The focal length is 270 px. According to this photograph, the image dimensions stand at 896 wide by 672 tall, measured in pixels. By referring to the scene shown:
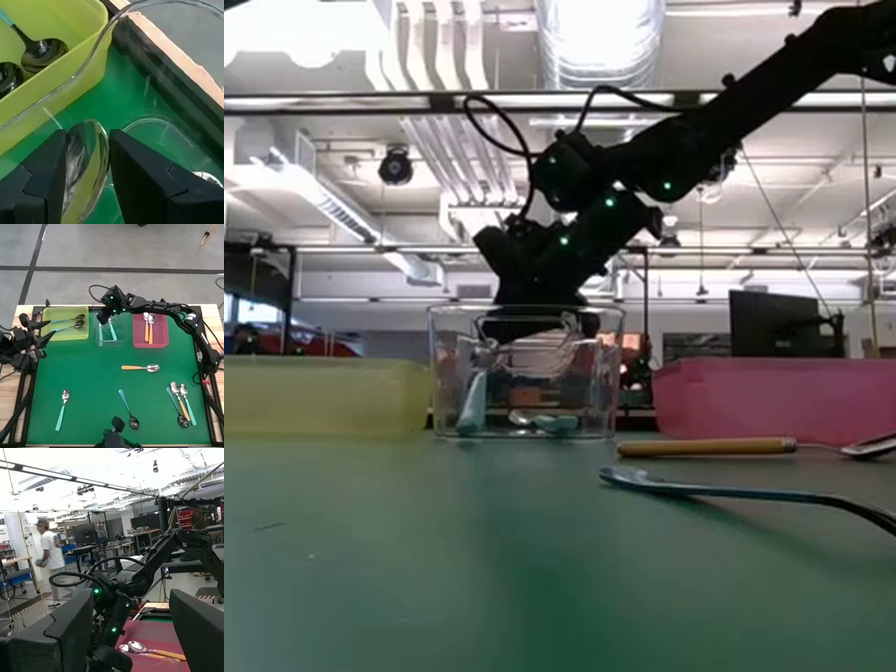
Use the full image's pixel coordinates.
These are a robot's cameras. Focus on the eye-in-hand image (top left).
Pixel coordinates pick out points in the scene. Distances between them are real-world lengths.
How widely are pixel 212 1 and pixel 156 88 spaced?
1.245 metres

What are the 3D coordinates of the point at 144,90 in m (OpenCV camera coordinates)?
(0.025, -0.018, 0.224)

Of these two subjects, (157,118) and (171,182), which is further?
(157,118)

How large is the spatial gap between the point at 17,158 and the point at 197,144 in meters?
0.135

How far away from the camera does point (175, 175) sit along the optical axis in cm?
7.3

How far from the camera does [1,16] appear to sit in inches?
10.50

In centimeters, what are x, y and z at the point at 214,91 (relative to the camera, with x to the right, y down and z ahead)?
(7.0, -1.4, 20.2)

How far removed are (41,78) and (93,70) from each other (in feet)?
0.166

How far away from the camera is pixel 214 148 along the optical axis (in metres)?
0.197

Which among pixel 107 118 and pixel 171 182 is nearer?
pixel 171 182

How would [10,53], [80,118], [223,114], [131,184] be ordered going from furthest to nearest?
[10,53]
[80,118]
[223,114]
[131,184]

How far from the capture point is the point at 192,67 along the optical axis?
0.700 ft

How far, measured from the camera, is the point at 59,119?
0.219 metres

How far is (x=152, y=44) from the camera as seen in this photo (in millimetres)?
223

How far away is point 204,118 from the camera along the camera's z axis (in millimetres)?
199

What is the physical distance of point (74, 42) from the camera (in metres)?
0.245

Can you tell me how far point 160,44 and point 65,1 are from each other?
88 mm
